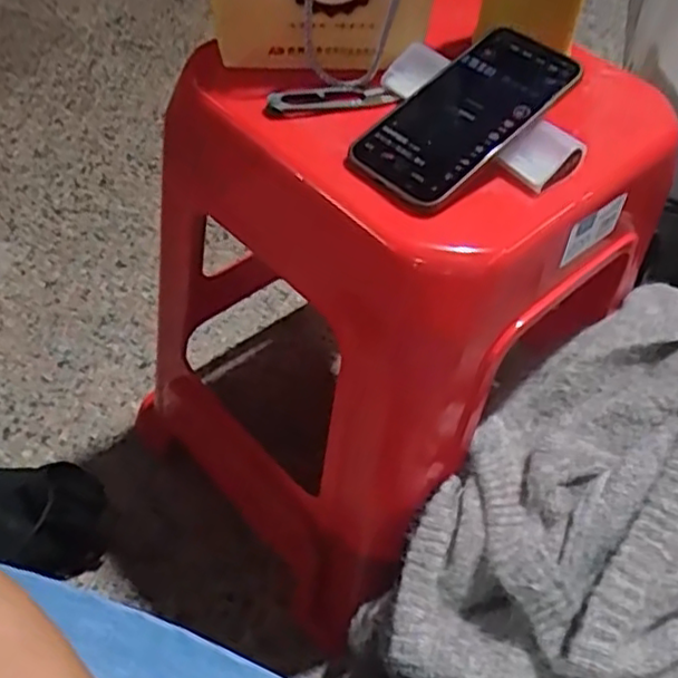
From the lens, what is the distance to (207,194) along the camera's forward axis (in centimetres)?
51.2

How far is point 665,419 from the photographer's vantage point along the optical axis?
0.53 meters

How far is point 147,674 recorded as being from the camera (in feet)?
1.40

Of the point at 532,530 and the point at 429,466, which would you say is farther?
the point at 429,466

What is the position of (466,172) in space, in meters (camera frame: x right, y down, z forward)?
(0.077, -0.101, 0.432)

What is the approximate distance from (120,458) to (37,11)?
95.3cm

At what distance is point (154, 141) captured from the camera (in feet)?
3.78

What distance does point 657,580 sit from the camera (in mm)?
482

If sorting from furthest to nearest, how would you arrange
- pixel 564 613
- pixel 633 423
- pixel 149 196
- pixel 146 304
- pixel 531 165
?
pixel 149 196
pixel 146 304
pixel 633 423
pixel 564 613
pixel 531 165

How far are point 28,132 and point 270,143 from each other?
84.0 cm

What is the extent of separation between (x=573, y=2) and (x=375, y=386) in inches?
12.08

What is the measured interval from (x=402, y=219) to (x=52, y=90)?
1003 mm

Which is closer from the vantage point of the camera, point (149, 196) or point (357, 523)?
point (357, 523)

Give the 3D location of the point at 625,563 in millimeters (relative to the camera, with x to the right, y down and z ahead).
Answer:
(194, 153, 487)

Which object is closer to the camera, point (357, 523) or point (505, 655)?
point (505, 655)

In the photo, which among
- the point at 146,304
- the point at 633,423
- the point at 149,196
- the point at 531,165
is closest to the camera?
the point at 531,165

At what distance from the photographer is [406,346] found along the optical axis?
0.51 m

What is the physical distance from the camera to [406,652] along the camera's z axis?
52.9 centimetres

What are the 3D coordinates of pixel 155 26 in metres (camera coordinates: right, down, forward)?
(-0.346, -0.590, 1.351)

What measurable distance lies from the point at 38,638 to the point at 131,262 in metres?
0.74

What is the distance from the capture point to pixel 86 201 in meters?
1.08

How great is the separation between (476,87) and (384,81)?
0.07 meters

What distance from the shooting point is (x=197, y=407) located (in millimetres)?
720
